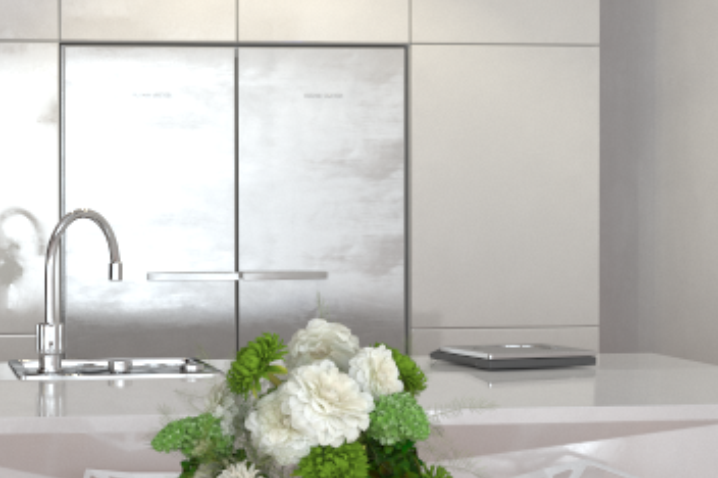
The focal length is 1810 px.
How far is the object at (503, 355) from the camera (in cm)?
459.0
